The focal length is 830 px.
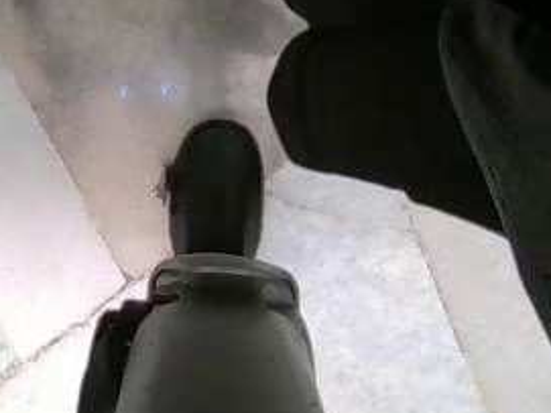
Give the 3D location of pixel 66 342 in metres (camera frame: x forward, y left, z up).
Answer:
(0.647, 0.167, -0.107)

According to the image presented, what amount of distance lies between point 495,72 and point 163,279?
0.943 feet

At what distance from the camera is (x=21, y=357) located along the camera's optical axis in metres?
0.646

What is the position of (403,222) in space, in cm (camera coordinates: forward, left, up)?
(65.2, -9.5, -1.0)

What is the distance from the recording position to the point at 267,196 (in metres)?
0.640

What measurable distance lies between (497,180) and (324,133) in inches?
7.57

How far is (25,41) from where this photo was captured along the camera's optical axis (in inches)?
23.52

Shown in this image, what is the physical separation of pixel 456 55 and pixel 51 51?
1.798 feet

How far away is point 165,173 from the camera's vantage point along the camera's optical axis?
0.629m

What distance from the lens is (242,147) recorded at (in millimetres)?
614

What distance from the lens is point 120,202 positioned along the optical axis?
0.630 m

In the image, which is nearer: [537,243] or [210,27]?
[537,243]

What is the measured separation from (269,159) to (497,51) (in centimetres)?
54.7

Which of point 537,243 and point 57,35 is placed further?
point 57,35

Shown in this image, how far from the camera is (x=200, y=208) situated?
59.1 cm

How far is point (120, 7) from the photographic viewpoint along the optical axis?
598 mm

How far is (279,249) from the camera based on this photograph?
65.0 cm

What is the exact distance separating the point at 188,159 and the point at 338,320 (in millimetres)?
175

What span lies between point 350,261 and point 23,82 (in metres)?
0.288

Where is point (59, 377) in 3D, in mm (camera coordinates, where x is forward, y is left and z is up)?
(652, 172, -135)
